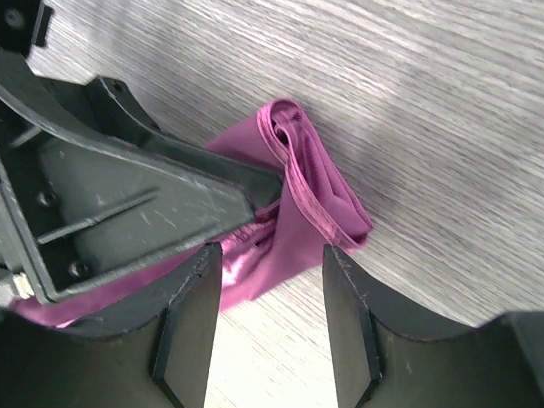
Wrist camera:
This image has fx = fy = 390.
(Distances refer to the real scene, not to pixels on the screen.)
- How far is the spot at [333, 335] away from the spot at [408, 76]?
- Best guess: 0.100 m.
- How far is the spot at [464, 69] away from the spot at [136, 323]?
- Best guess: 0.135 m.
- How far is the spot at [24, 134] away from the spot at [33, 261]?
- Best guess: 0.047 m.
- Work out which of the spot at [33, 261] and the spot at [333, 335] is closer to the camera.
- The spot at [333, 335] is the nearer one.
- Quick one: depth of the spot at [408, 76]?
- Around 0.150 m.
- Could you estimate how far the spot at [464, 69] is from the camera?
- Somewhere near 0.139 m.
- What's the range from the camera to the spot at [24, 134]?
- The camera is 0.146 m from the spot at [24, 134].
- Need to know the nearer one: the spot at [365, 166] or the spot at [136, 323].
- The spot at [136, 323], it seems.
